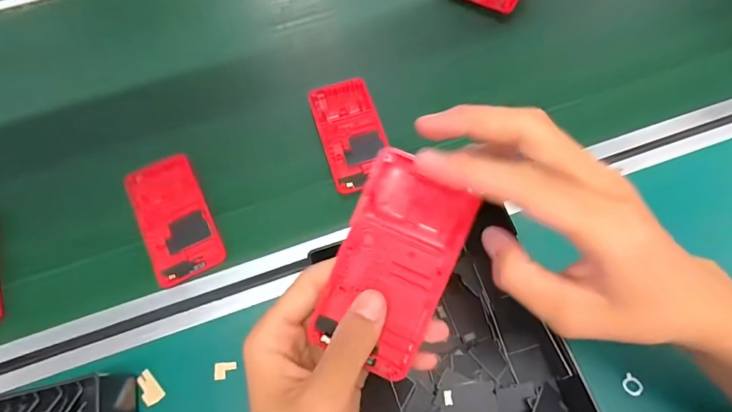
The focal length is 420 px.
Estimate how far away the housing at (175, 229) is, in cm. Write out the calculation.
Edges: (150, 164), (196, 276)
Real size ≈ 11.3 cm
Size in the image = sqrt((196 - 150)^2 + (276 - 164)^2) = 121 px
Depth = focal length * real size / size in the image = 420 * 11.3 / 121 = 39.2 cm
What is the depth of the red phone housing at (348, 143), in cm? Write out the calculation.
Edges: (325, 86), (359, 191)
Real size ≈ 11.2 cm
Size in the image = sqrt((359 - 325)^2 + (191 - 86)^2) = 110 px
Depth = focal length * real size / size in the image = 420 * 11.2 / 110 = 42.8 cm
